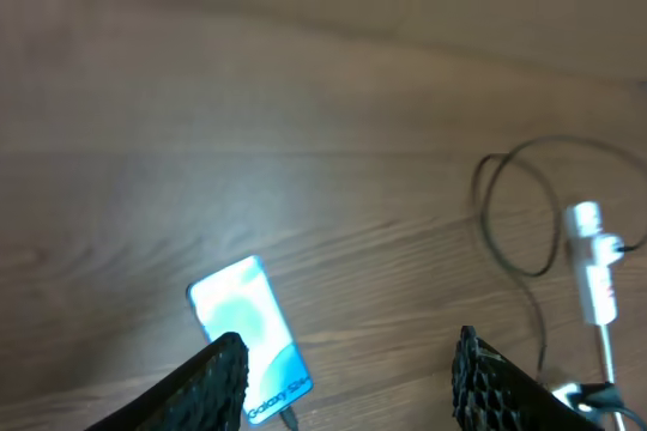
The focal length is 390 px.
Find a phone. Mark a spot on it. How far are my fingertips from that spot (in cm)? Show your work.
Where the fingertips would meet: pixel (353, 353), depth: about 9.5 cm
Phone: pixel (231, 297), depth: about 39.4 cm
Forward = object depth - fingertip depth = 39.4 - 9.5 = 29.9 cm
Right of the fingertips: about -12.6 cm
Down from the fingertips: about 4.9 cm
Distance = sqrt(forward^2 + right^2 + down^2) = sqrt(29.9^2 + (-12.6)^2 + 4.9^2) = 32.8 cm
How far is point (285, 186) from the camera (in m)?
0.45
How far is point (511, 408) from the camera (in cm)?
6.6
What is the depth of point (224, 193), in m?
0.41
